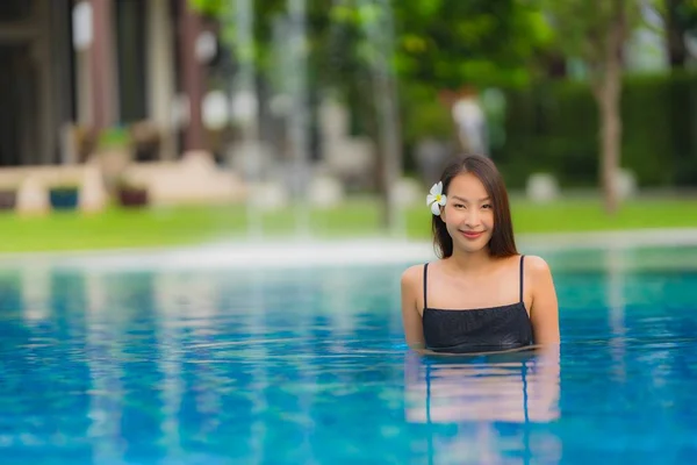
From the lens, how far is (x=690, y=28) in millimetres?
49562

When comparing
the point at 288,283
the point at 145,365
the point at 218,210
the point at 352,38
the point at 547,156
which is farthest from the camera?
the point at 547,156

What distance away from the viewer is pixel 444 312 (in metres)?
9.02

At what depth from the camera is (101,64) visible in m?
41.8

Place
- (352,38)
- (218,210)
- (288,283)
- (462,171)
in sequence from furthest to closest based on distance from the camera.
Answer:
1. (218,210)
2. (352,38)
3. (288,283)
4. (462,171)

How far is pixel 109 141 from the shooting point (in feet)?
137

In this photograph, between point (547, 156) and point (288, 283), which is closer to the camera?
point (288, 283)

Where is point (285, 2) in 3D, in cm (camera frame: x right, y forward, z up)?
(-126, 3309, 457)

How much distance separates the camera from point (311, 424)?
7855 mm

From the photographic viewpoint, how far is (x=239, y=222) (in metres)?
35.6

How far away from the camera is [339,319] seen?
46.3 ft

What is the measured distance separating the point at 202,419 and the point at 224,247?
63.7 ft

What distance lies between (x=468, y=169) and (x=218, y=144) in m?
59.1

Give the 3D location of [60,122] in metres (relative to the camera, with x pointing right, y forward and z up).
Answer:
(-8.61, 49.78, 3.29)

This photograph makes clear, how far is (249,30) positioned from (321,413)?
26.1 m

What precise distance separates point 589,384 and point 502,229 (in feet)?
3.81

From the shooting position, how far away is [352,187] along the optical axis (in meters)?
56.8

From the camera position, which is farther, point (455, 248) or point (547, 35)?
point (547, 35)

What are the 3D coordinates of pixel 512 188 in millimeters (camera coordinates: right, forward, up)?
(4866, 49188, 1290)

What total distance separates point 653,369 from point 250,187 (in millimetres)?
38821

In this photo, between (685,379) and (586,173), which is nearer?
(685,379)

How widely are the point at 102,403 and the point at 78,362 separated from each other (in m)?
2.23

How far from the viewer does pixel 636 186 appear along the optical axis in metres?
46.8
